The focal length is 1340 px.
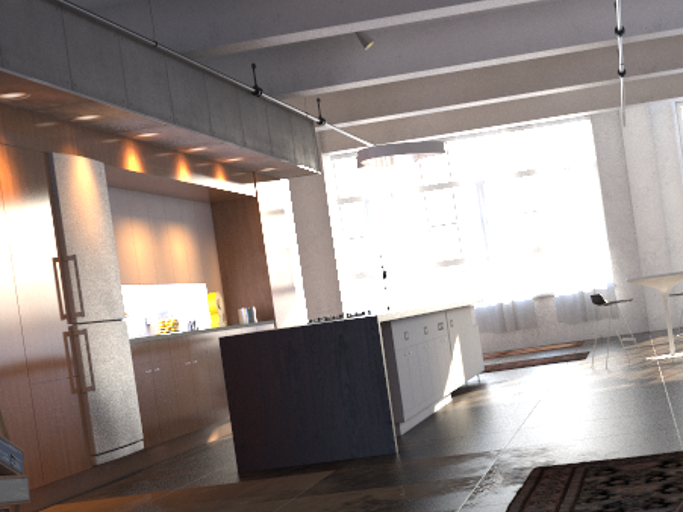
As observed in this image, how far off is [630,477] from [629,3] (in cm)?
870

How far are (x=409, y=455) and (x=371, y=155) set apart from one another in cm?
639

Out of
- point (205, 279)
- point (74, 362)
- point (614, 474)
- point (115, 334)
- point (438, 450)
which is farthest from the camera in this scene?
point (205, 279)

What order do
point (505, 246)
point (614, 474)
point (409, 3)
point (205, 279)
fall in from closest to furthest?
point (614, 474) → point (409, 3) → point (205, 279) → point (505, 246)

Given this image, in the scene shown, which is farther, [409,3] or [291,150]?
[291,150]

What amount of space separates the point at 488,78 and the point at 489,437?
8708 mm

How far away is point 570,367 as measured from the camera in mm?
15729

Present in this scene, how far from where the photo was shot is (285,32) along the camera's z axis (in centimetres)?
1180

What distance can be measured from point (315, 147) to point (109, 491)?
7423 mm

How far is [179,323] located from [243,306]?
101cm

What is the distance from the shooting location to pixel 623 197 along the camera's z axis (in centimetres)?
2233

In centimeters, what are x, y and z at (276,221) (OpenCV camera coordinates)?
(-75, -39, 1575)

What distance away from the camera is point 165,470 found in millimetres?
10393

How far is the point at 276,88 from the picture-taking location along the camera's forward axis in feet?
48.7

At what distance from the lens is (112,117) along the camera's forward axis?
10.4 meters

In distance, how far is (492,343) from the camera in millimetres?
22758

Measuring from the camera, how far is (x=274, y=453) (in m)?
9.37

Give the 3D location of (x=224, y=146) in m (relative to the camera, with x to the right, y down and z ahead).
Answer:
(-1.08, -1.02, 12.77)

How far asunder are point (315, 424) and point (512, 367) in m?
8.34

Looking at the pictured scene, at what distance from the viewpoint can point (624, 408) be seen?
32.6ft

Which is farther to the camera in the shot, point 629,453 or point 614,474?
point 629,453

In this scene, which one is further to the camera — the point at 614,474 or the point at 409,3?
the point at 409,3

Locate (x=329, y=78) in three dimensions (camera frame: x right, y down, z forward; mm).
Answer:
(-122, -1922, 14710)
